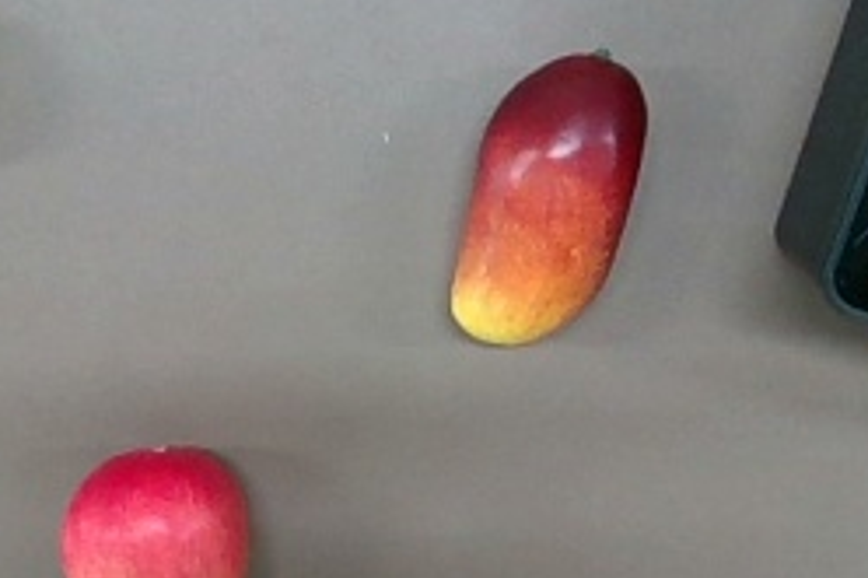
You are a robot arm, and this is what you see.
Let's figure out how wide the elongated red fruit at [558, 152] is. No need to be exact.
Just about 0.06 m.
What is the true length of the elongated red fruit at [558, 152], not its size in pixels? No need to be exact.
Maybe 0.12 m.
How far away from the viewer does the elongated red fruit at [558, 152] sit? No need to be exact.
I'd say 0.52 m.
